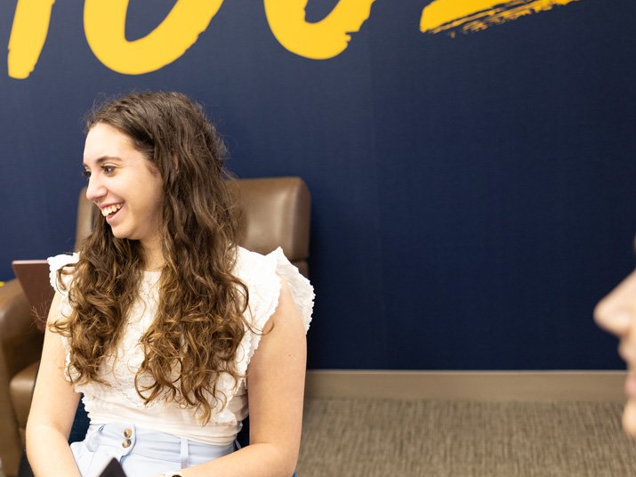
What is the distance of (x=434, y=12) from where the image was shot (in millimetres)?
3546

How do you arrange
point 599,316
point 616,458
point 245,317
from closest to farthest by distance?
point 599,316, point 245,317, point 616,458

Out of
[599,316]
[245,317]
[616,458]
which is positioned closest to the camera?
[599,316]

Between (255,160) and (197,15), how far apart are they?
1.97ft

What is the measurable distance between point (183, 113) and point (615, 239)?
2171 millimetres

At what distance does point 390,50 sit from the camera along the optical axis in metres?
3.61

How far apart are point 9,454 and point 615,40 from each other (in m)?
2.56

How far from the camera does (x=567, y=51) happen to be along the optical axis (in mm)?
3501

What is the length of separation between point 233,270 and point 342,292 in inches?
77.2

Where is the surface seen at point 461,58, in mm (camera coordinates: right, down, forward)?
(512, -651, 3567)

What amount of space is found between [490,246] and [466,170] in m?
0.31

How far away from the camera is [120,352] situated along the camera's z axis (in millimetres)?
1913

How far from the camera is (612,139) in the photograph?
3.55 meters

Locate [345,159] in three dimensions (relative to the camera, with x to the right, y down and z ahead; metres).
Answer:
(0.10, -0.30, 3.74)

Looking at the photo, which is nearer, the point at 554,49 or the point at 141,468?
the point at 141,468

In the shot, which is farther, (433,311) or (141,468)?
(433,311)

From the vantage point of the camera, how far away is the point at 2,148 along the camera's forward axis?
13.0ft

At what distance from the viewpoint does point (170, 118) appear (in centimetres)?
193

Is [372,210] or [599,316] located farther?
[372,210]

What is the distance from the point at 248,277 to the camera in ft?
6.30

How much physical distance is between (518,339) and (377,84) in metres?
1.12

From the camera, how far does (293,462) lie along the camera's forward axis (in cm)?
184

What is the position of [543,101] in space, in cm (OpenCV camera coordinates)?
(80, -49, 355)
